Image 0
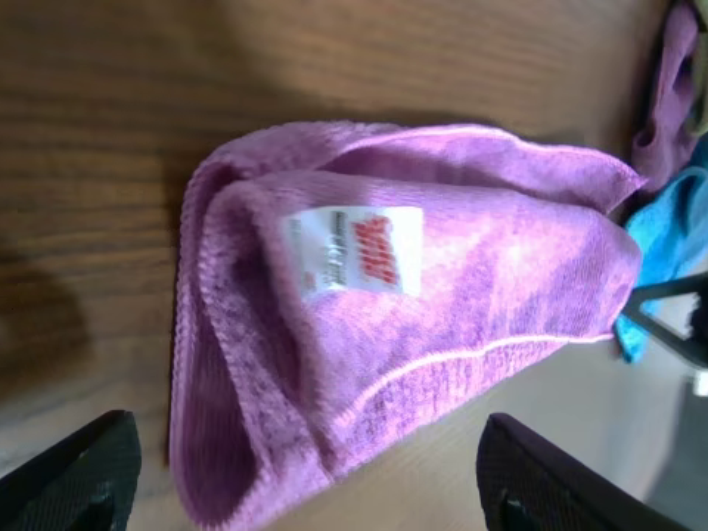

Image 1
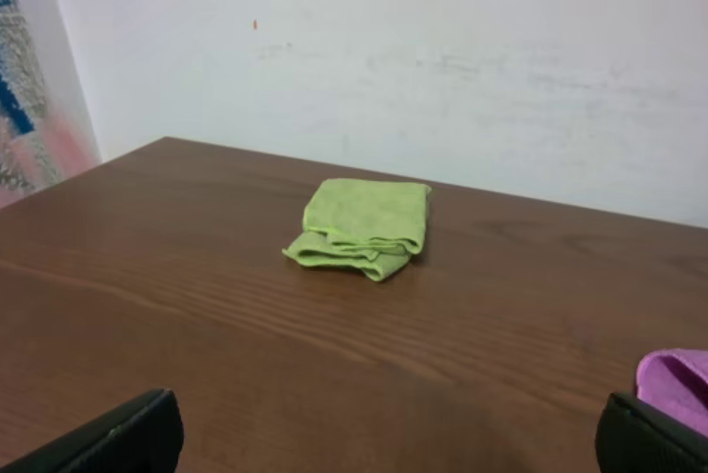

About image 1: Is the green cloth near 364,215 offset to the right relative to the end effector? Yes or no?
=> No
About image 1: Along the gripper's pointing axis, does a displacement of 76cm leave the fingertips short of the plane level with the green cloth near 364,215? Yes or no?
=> No
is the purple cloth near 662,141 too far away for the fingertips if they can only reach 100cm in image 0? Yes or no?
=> No
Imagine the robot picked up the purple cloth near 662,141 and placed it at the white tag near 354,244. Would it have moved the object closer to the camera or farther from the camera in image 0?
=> Closer
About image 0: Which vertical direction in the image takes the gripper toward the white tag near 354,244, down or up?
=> Up
